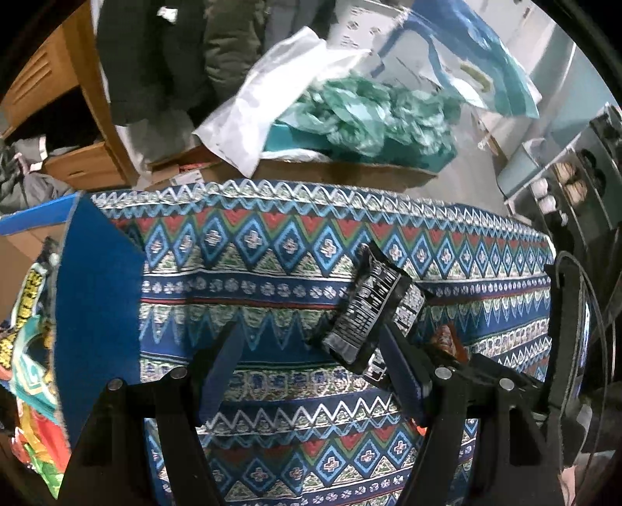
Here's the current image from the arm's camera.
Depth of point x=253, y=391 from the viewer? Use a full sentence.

The camera sees point x=253, y=391 at a depth of 16.3 cm.

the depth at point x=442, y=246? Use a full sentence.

In this image, the depth of point x=442, y=246 is roughly 24.6 cm.

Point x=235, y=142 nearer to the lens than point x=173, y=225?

no

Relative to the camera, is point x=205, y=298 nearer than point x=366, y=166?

yes

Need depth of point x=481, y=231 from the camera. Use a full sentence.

The z-distance from the camera to point x=481, y=231 is 26.1 cm.

